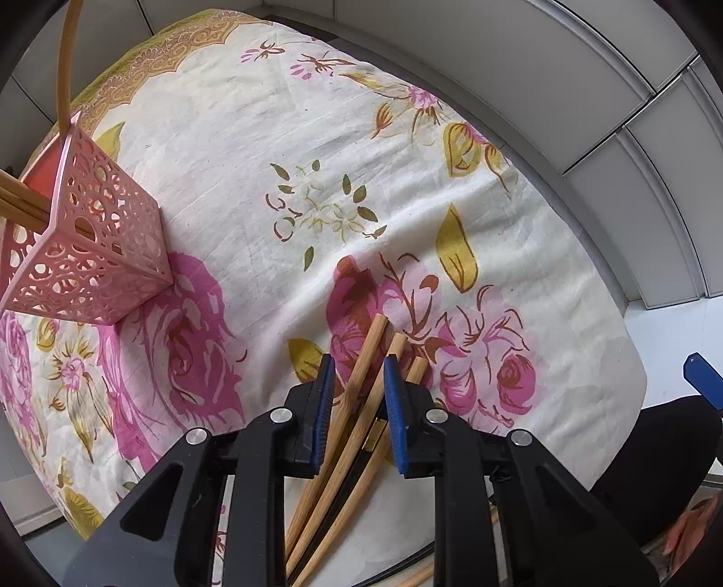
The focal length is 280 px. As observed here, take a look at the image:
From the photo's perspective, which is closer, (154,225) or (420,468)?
(420,468)

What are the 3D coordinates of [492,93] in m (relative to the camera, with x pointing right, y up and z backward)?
(0.285, 0.440, -0.439)

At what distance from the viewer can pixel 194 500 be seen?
0.141 ft

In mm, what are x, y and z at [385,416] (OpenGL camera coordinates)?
(13, -64, -139)

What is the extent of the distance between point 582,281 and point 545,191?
54.0 centimetres

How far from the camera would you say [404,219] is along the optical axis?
0.153m

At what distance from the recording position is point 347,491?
0.431 feet

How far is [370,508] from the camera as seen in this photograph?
0.430 feet

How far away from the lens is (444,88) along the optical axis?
53.9 centimetres

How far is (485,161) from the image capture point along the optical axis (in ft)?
0.560

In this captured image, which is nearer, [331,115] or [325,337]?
[325,337]

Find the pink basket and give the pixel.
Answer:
(97, 253)

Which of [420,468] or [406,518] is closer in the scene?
[420,468]

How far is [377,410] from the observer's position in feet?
0.456

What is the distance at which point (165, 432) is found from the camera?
0.424 feet

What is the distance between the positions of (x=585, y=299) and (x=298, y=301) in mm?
202

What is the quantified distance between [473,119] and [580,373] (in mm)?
660

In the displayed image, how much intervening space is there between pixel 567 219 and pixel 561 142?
21.3 cm
